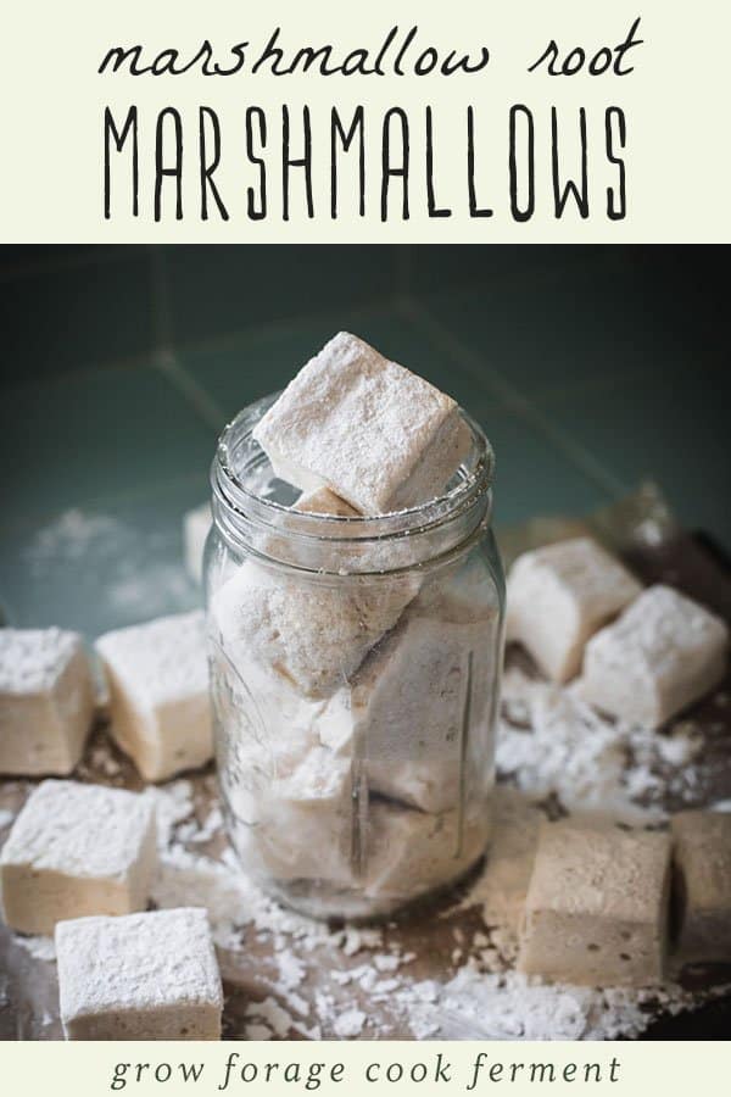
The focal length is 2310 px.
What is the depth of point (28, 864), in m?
0.64
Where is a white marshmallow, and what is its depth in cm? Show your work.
Location: (419, 707)
Endpoints: (392, 795), (451, 605)
Apparent size = √((451 - 392)² + (795 - 605)²) = 199 px
Real size ≈ 5.3 cm
Distance from the camera = focal length × real size / apparent size = 2310 × 5.3 / 199 = 61.5 cm
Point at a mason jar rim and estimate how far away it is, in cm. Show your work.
Location: (340, 527)
Endpoints: (213, 490), (489, 507)
Apparent size = √((489 - 213)² + (507 - 490)²) = 277 px
Real size ≈ 7.2 cm
Distance from the camera = focal length × real size / apparent size = 2310 × 7.2 / 277 = 60.0 cm
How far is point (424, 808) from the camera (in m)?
0.64
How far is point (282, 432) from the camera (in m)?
0.58
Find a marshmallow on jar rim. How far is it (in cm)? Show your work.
Location: (363, 429)
Endpoints: (271, 407), (463, 456)
Apparent size = √((463 - 271)² + (456 - 407)²) = 198 px
Real size ≈ 5.0 cm
Distance from the camera = focal length × real size / apparent size = 2310 × 5.0 / 198 = 58.3 cm
